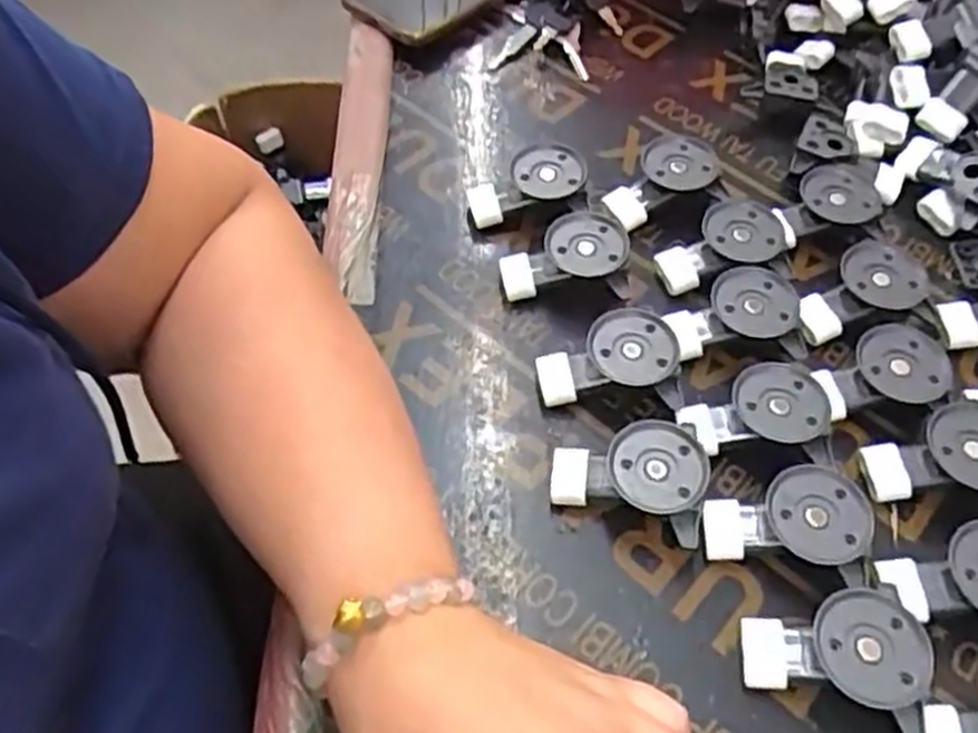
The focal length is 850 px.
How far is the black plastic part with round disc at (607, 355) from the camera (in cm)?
41.5
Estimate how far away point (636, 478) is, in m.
0.364
